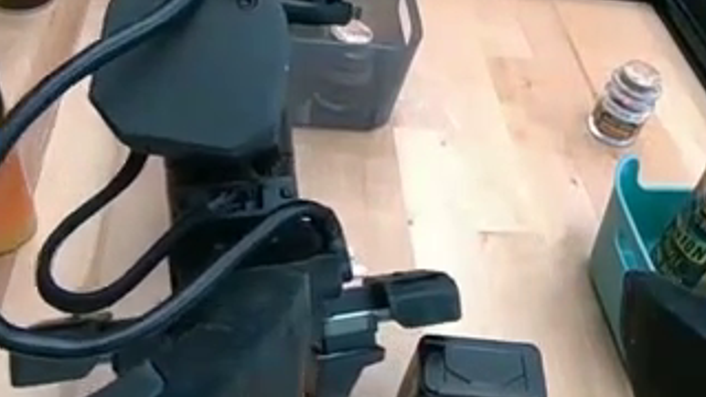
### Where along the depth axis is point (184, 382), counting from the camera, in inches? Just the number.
2.8

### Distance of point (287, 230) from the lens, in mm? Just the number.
260

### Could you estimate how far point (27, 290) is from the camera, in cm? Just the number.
40.0

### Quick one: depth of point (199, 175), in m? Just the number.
0.286

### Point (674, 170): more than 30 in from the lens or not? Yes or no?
No.

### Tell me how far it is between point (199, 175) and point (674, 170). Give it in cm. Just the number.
40.7

